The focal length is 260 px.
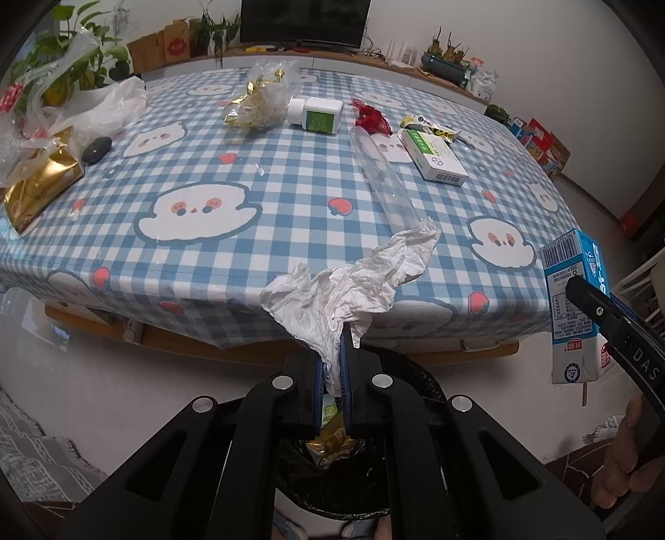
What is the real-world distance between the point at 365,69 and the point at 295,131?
1.262 m

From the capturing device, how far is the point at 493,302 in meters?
0.205

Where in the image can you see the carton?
(565, 324)

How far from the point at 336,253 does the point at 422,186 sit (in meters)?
0.150

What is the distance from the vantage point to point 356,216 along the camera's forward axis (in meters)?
0.231

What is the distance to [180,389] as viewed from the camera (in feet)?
1.645

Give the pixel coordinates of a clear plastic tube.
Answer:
(382,175)

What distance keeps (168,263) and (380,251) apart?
0.541 feet

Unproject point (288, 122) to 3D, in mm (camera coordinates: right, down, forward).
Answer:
(-59, -210, 310)

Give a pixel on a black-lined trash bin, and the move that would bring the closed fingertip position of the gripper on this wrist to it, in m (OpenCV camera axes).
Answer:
(328,478), offset (-0.002, 0.339, 0.224)

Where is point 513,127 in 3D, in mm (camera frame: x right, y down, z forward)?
(1472, -1168, 1404)

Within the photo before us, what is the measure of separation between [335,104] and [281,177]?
0.137m

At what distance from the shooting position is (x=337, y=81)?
17.61 inches

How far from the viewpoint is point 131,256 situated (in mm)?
174

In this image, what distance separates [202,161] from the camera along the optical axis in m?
0.245

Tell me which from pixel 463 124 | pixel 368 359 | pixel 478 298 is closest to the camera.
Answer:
pixel 368 359

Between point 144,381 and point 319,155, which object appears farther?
point 144,381

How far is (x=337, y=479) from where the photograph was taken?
350mm

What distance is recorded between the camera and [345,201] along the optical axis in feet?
0.782

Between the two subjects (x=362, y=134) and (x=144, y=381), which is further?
(x=144, y=381)

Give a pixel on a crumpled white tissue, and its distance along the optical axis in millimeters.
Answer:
(353, 287), 115 millimeters

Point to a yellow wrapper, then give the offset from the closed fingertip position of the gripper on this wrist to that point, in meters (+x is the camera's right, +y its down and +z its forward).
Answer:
[428,125], offset (0.171, -0.291, 0.237)

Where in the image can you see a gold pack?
(40,183)
